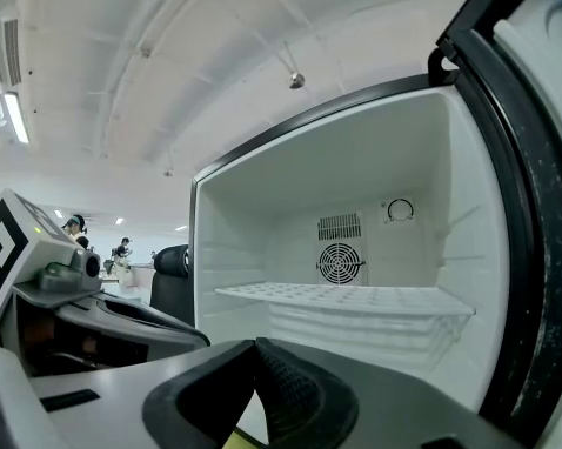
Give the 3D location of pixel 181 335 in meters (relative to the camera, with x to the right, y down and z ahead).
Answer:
(-0.066, 0.074, 0.093)

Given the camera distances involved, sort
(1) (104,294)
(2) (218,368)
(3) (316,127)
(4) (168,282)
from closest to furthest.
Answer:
1. (2) (218,368)
2. (1) (104,294)
3. (3) (316,127)
4. (4) (168,282)

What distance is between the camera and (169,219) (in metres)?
3.85

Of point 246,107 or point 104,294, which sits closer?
point 104,294

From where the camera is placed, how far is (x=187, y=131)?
283.3 cm

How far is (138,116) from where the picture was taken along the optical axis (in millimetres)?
2241

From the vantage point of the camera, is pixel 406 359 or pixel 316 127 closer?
pixel 316 127

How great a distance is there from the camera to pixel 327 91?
215.9 centimetres

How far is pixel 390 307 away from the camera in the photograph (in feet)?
0.51

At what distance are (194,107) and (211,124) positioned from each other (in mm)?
413

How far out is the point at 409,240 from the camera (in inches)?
11.19

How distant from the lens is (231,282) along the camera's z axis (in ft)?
1.07

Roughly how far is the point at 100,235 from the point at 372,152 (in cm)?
564.6

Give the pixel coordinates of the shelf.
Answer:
(342, 296)

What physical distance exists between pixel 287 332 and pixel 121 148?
442.8 centimetres

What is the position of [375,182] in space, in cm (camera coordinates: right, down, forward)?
(16.1, -7.3, 29.0)

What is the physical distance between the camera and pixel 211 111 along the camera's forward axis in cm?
253.2

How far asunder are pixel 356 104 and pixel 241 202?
26.6 cm
